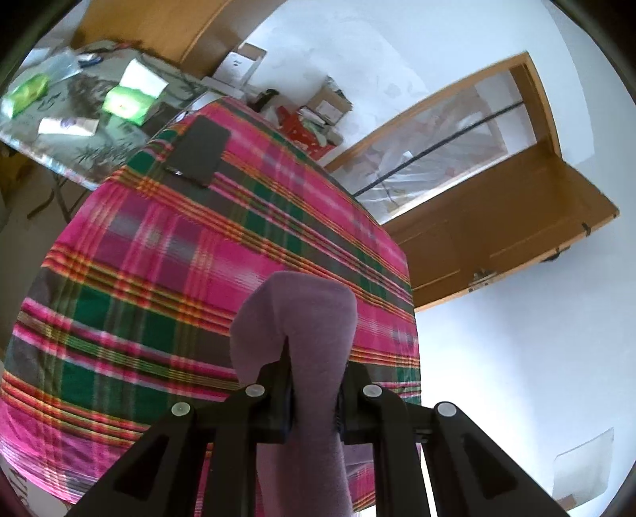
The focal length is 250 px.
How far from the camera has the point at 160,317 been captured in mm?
211

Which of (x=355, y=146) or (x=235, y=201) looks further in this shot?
(x=355, y=146)

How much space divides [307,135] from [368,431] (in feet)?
4.295

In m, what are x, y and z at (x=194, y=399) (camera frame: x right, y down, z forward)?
(-0.128, 0.142, 0.197)

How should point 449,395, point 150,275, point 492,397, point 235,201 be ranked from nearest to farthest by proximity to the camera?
1. point 150,275
2. point 235,201
3. point 492,397
4. point 449,395

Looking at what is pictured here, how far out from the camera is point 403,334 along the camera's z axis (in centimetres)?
59.6

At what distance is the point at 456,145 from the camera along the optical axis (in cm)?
158.9

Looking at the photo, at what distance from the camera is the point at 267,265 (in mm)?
360

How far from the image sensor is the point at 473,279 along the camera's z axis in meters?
1.111

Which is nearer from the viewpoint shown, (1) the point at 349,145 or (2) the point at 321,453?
(2) the point at 321,453

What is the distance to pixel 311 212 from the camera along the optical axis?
514mm

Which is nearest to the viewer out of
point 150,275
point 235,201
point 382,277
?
point 150,275

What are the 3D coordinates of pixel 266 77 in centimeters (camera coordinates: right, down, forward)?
(-30.1, -111.0, 116.4)

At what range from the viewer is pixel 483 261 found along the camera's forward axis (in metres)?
1.130

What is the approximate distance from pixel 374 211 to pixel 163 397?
225.5 cm

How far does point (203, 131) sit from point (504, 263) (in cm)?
136.4

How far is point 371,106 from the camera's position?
49.08 inches

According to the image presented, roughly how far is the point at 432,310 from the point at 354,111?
1.410 metres

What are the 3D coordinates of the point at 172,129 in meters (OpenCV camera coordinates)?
(-0.243, -0.225, 0.317)

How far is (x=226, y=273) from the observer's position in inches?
11.78

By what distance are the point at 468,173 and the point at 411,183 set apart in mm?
546

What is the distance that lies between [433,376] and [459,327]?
36.5 centimetres

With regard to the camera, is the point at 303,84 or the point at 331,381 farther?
the point at 303,84
